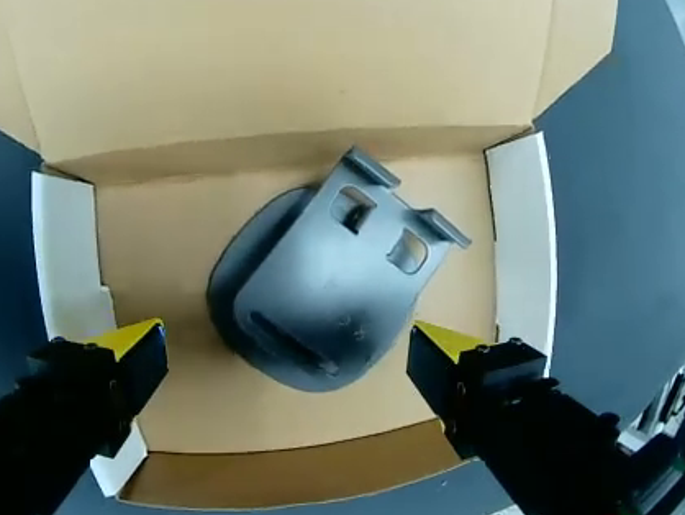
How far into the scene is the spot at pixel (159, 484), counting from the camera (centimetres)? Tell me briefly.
Its depth is about 11.5 centimeters.
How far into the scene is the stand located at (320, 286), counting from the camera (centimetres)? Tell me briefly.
Its depth is about 12.6 centimeters.
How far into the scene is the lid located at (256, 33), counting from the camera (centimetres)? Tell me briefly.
Its depth is about 7.2 centimeters.
